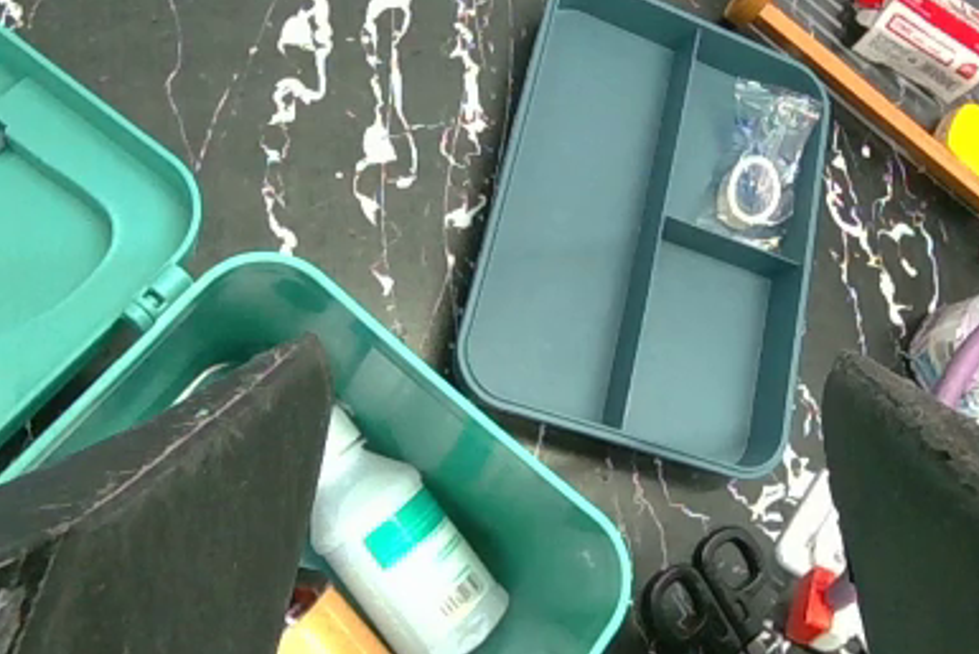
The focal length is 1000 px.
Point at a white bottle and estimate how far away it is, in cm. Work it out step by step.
Pixel: (382, 530)
Endpoints: (339, 577), (436, 503)
Apparent span = sqrt((436 - 339)**2 + (577 - 503)**2) = 122 px
True span ~ 4.2 cm
Distance from the camera = focal length * true span / apparent span = 1000 * 4.2 / 122 = 34.4 cm
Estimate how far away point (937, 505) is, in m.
0.100
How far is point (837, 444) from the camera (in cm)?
13.9
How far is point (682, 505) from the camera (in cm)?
44.6
